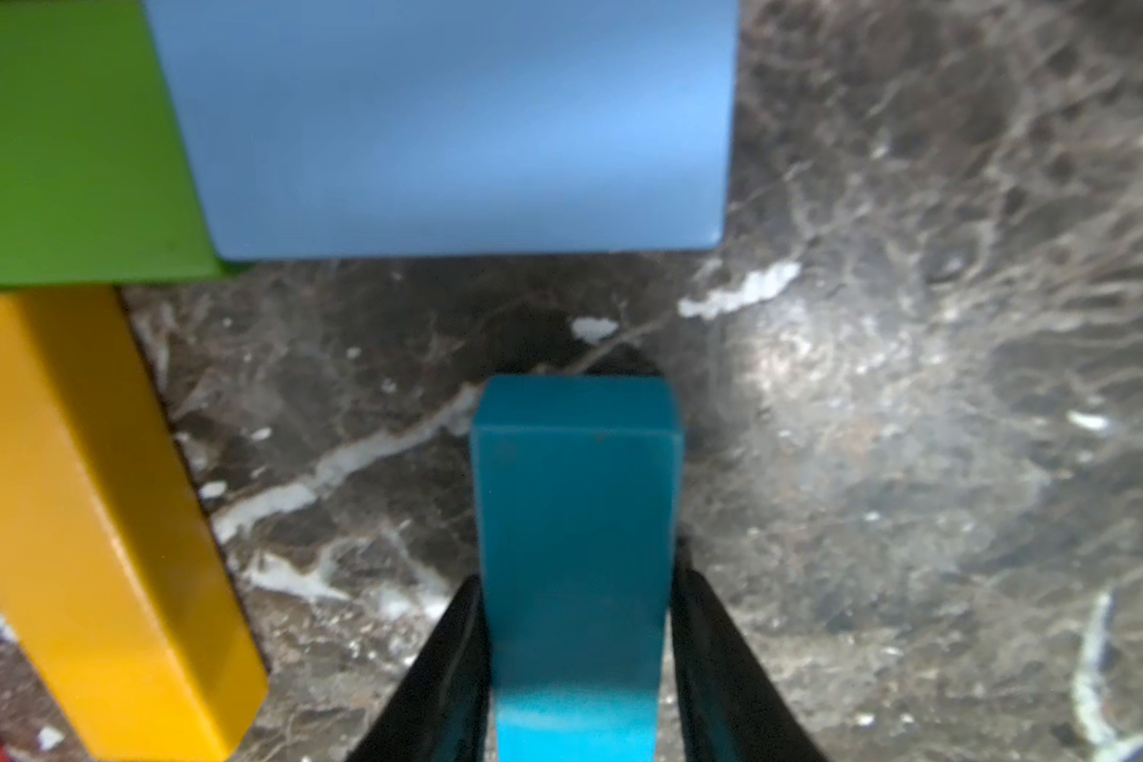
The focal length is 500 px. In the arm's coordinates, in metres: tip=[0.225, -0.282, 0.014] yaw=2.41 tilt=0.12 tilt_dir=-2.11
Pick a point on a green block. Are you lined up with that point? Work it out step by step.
Green block: pixel (21, 139)
Going straight down, the gripper lands at: (575, 593)
Offset right in the picture ~ -0.062 m
Offset up in the picture ~ 0.078 m
Picture right, in the arm's axes = (cos(yaw), sin(yaw)) = (cos(2.41), sin(2.41)) = (-0.744, 0.668)
Picture up, in the arm's axes = (-sin(yaw), cos(yaw)) = (-0.668, -0.744)
Move = offset right * picture right + offset up * picture up = -0.062 * (-0.744, 0.668) + 0.078 * (-0.668, -0.744) = (-0.006, -0.099) m
Target = tip + move = (0.225, -0.282) + (-0.006, -0.099) = (0.219, -0.381) m
Distance to move = sqrt((-0.006)**2 + (-0.099)**2) = 0.099 m
Lined up (within 0.02 m)? 0.099 >= 0.02, so no
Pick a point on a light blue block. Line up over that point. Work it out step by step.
Light blue block: pixel (454, 102)
Going straight down, the gripper lands at: (575, 593)
Offset right in the picture ~ -0.013 m
Offset up in the picture ~ 0.081 m
Picture right, in the arm's axes = (cos(yaw), sin(yaw)) = (cos(2.41), sin(2.41)) = (-0.744, 0.668)
Picture up, in the arm's axes = (-sin(yaw), cos(yaw)) = (-0.668, -0.744)
Move = offset right * picture right + offset up * picture up = -0.013 * (-0.744, 0.668) + 0.081 * (-0.668, -0.744) = (-0.044, -0.069) m
Target = tip + move = (0.225, -0.282) + (-0.044, -0.069) = (0.181, -0.351) m
Distance to move = sqrt((-0.044)**2 + (-0.069)**2) = 0.082 m
Lined up already (within 0.02 m)? 0.082 >= 0.02, so no
